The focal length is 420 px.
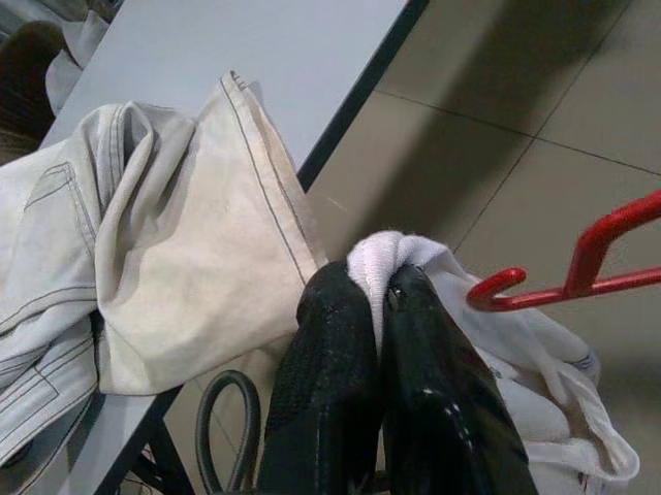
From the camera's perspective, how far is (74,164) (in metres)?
0.34

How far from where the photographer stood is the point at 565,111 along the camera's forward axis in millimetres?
904

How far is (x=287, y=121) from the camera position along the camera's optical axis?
0.961 ft

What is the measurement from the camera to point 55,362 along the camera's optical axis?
0.29 meters

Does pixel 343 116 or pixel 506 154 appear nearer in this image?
pixel 343 116

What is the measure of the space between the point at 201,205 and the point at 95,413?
17.9cm

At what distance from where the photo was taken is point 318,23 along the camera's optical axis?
1.021ft

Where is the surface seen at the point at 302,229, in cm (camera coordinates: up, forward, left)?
(1.5, 25.2, 1.8)

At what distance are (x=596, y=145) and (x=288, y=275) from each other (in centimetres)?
86.3

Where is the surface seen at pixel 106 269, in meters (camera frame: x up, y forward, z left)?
(-0.010, 0.295, 0.158)

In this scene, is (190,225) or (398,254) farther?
(190,225)

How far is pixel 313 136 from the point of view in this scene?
271 mm

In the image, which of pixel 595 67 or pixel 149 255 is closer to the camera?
pixel 149 255

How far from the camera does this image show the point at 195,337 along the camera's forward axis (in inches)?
10.48

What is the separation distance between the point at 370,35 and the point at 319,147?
0.08 metres

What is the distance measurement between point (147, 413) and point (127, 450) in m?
0.03

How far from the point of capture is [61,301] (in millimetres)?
298

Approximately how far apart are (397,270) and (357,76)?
21.6cm

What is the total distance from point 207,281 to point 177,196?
95 mm

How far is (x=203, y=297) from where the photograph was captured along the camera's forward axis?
0.882 ft

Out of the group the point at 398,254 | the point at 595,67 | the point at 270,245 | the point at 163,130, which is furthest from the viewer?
the point at 595,67

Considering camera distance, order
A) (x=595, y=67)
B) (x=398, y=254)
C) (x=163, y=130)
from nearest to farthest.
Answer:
(x=398, y=254), (x=163, y=130), (x=595, y=67)

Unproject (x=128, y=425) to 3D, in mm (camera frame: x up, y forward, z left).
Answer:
(-120, 298, 144)
